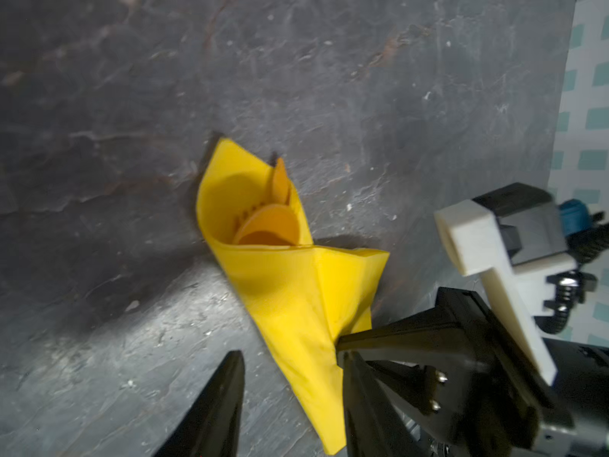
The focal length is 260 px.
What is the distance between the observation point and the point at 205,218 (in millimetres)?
114

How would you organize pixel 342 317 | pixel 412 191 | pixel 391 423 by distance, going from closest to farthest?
pixel 391 423 → pixel 342 317 → pixel 412 191

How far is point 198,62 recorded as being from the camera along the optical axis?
0.349 ft

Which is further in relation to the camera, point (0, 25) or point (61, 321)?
point (61, 321)

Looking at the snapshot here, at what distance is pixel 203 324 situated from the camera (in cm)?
12.9

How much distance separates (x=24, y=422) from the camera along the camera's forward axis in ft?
0.307

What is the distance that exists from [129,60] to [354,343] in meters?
0.188

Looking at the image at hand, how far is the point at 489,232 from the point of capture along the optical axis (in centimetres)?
13.1

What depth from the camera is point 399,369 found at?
7.44 inches

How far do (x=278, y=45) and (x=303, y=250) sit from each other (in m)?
0.100

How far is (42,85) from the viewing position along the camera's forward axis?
8.0 cm

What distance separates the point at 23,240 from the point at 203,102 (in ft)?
0.269

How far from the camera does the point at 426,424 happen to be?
0.168m

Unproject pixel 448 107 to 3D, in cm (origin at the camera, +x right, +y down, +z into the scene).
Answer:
(12.6, -10.0, 22.9)

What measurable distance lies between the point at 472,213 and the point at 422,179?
3.65 inches

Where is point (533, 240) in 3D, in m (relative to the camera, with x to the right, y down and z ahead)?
(0.109, 0.005, 0.129)

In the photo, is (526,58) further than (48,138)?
Yes

